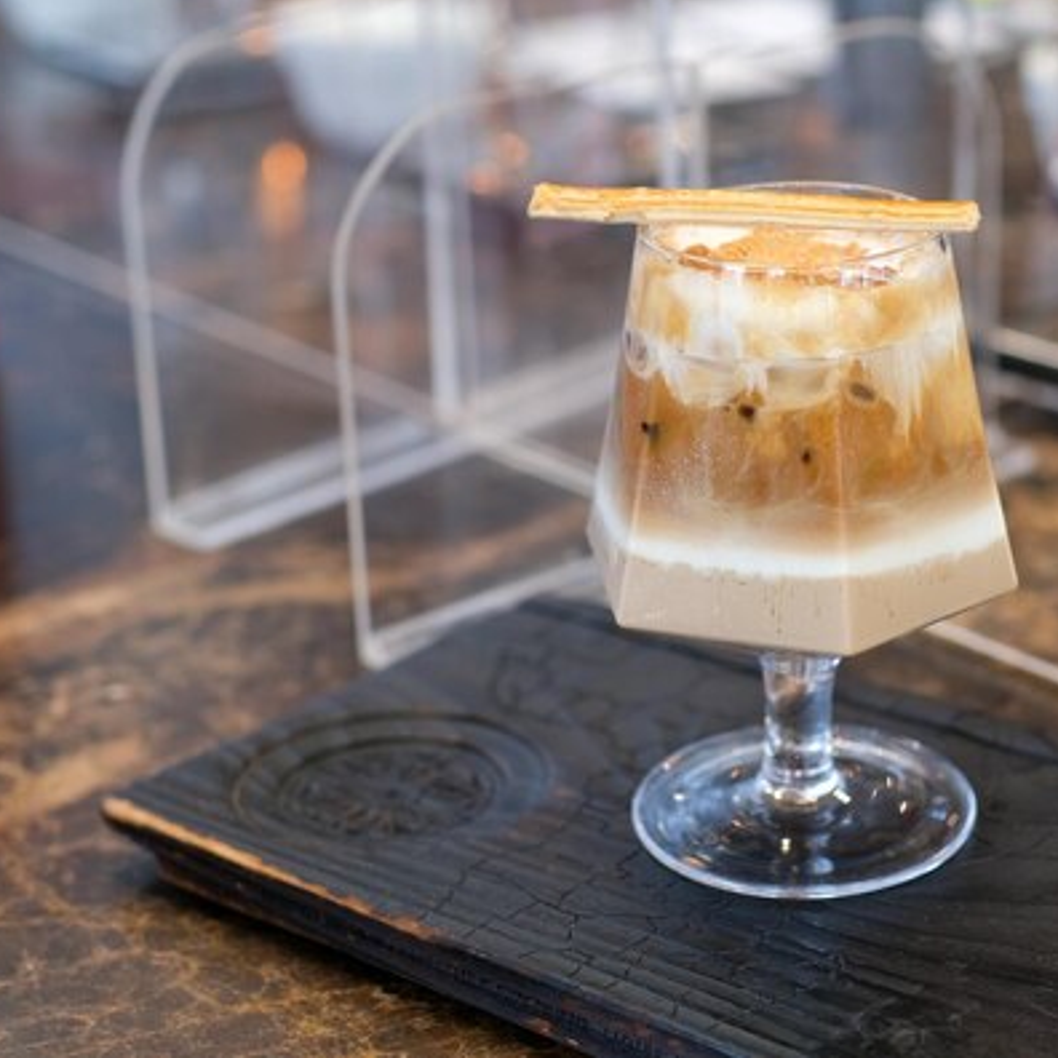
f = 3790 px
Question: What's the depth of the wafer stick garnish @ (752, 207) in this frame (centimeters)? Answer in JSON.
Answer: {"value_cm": 80.6}

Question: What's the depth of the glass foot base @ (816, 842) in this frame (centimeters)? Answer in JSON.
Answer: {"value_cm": 86.4}

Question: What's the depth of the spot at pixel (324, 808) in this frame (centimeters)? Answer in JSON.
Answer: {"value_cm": 89.3}

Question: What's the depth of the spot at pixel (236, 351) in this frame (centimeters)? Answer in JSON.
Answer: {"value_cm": 126.9}

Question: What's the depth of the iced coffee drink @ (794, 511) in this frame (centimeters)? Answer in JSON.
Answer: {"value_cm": 80.4}

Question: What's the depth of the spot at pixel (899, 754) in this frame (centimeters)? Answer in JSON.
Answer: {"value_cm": 90.3}

